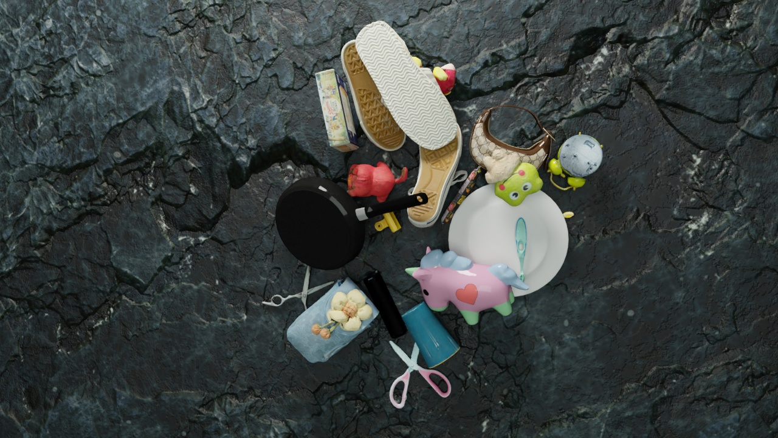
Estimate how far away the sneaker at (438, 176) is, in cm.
113.7
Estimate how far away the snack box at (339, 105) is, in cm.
112.6
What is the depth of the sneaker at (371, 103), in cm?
115.1
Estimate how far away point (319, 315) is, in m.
1.112
